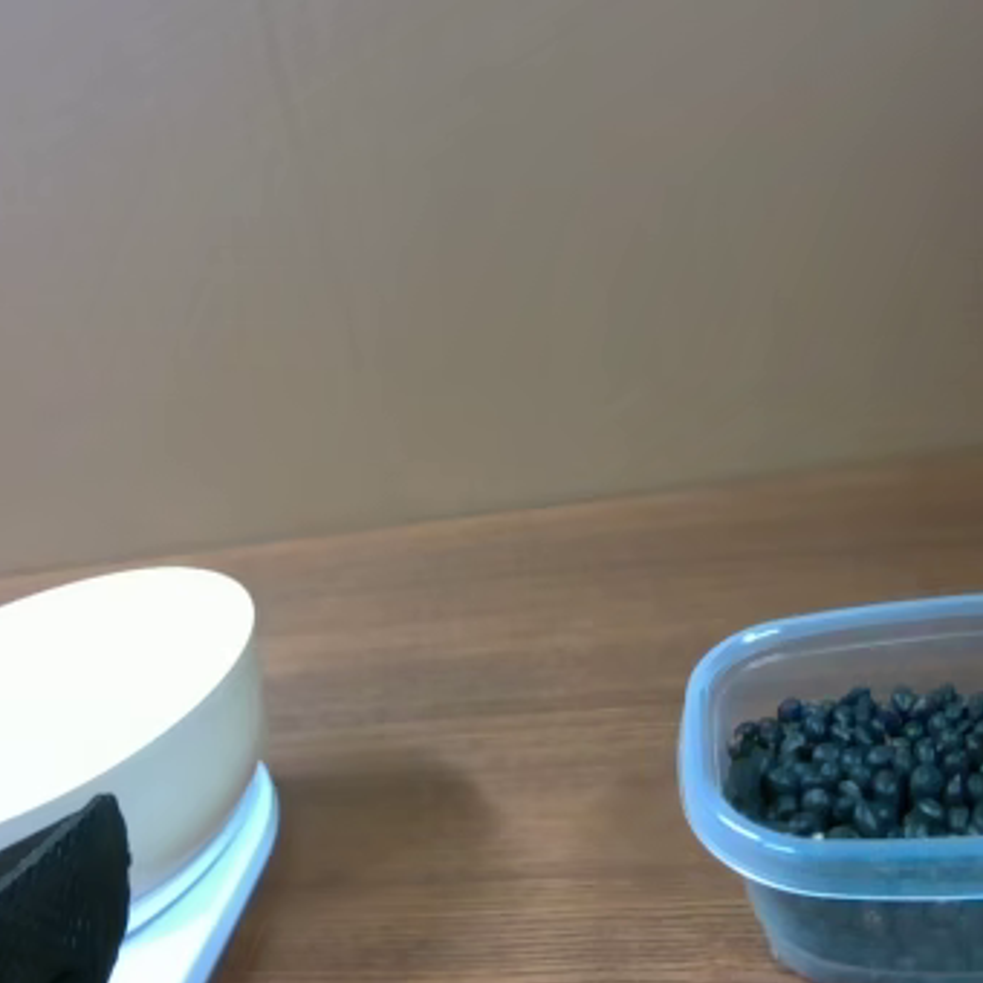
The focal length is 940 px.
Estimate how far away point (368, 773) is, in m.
0.42
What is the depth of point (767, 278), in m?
0.57
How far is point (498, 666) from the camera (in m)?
0.48
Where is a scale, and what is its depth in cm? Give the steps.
Position in the image: (183, 915)
Opposite edges: (157, 890), (232, 927)
Size in pixels = √((232 − 157)² + (927 − 890)²) = 84 px
Physical size ≈ 2.9 cm
Distance = focal length × physical size ÷ size in pixels = 940 × 2.9 ÷ 84 = 32.5 cm
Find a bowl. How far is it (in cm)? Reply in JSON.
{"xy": [67, 698], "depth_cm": 40.6}
